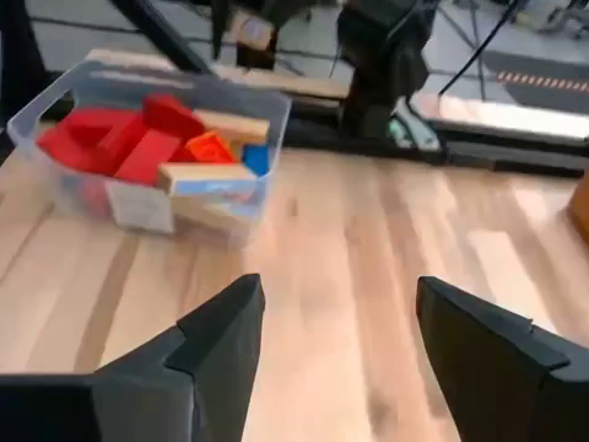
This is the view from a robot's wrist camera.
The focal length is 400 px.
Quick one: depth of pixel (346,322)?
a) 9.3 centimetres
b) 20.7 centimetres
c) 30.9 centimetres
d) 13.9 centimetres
c)
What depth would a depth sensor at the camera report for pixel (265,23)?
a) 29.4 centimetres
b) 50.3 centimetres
a)
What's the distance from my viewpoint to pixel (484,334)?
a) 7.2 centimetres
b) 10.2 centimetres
a)
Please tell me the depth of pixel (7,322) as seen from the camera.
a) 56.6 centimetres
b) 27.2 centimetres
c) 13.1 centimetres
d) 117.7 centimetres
b)
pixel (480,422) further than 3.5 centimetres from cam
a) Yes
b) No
a)
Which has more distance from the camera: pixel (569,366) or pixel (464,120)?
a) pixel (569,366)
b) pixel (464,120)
b)
